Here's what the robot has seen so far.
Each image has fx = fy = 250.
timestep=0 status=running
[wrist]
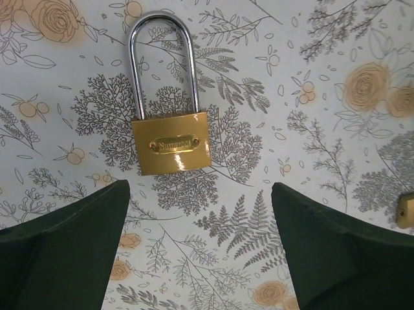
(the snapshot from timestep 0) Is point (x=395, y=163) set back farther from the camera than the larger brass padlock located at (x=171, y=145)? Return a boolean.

true

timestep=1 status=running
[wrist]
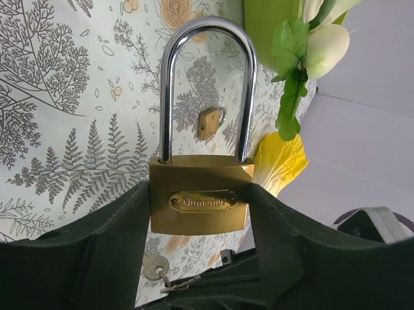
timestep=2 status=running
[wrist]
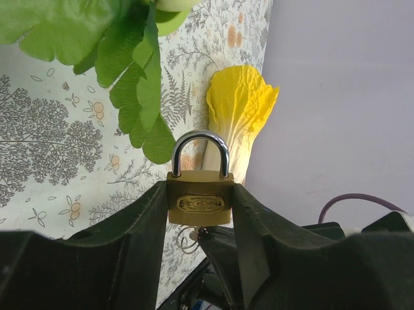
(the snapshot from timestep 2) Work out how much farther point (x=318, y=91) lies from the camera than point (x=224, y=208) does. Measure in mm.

Depth difference is 564 mm.

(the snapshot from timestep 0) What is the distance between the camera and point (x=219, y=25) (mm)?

179 mm, roughly.

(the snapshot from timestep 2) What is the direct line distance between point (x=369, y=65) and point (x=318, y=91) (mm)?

approx 128 mm

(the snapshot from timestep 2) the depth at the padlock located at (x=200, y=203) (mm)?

I'd say 137 mm.

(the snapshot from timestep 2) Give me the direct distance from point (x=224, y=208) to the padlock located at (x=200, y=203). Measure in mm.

About 33 mm.

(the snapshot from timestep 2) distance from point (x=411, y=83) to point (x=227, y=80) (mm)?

My estimate is 491 mm.

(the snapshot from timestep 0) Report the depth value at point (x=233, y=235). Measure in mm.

251 mm.

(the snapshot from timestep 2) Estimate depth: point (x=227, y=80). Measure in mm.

Roughly 389 mm from the viewpoint.

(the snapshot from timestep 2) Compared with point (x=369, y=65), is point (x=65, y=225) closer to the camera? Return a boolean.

true

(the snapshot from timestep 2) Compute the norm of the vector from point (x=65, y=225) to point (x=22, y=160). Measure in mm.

Just about 75 mm.

